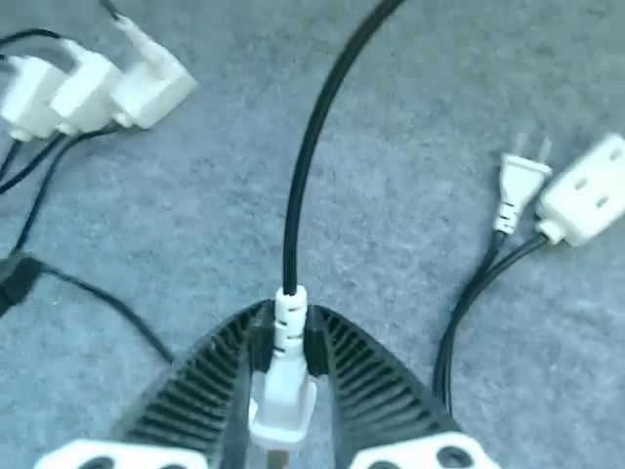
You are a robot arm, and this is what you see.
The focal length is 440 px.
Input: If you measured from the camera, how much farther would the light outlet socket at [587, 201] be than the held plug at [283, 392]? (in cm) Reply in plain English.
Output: About 8.3 centimeters.
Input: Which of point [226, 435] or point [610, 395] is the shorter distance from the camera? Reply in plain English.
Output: Going with point [226, 435].
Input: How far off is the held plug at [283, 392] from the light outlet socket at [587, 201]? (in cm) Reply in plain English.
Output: About 16.7 centimeters apart.
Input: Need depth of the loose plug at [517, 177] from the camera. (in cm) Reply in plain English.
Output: 22.5 centimeters.
